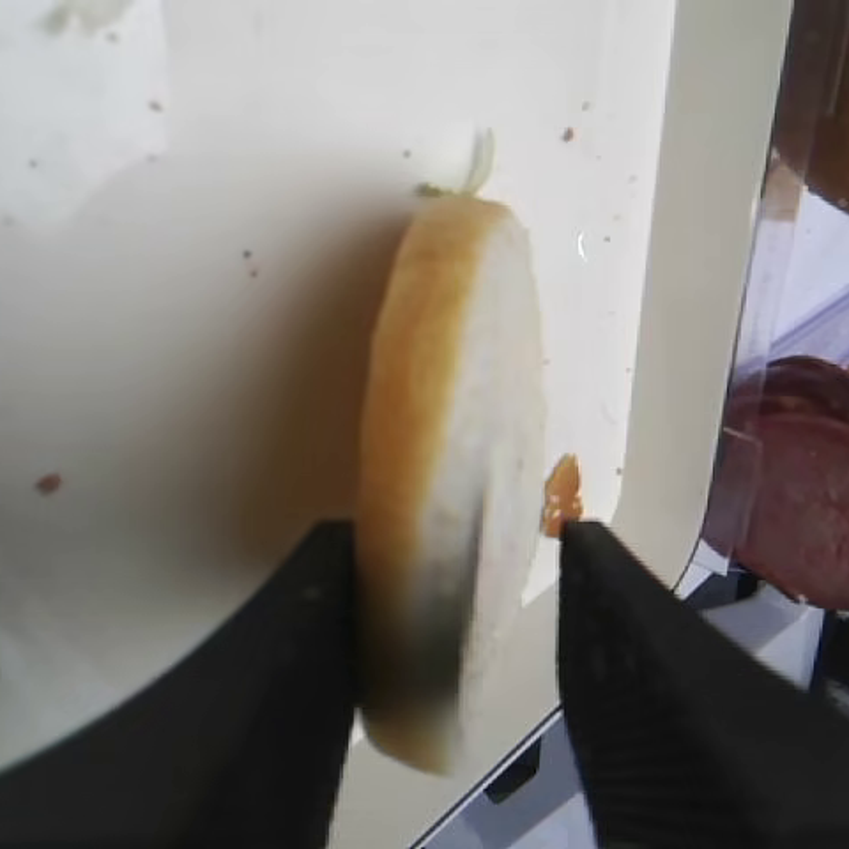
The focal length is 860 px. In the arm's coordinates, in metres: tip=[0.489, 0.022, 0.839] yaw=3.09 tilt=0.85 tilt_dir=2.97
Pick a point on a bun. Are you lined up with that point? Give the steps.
Bun: at (444, 476)
Where the gripper would land, going straight down: (245, 461)
Offset right in the picture ~ -0.005 m, ignoring height (the point only appears right of the landing spot because of the viewpoint)
Offset up in the picture ~ 0.021 m
Picture right, in the arm's axes = (cos(yaw), sin(yaw)) = (cos(3.09), sin(3.09)) = (-0.999, 0.052)
Picture up, in the arm's axes = (-sin(yaw), cos(yaw)) = (-0.052, -0.999)
Move = offset right * picture right + offset up * picture up = -0.005 * (-0.999, 0.052) + 0.021 * (-0.052, -0.999) = (0.004, -0.021) m
Target = tip + move = (0.489, 0.022) + (0.004, -0.021) = (0.493, 0.001) m
Distance to move = sqrt(0.004**2 + (-0.021)**2) = 0.021 m
Lined up (within 0.02 m)? 0.021 >= 0.02, so no
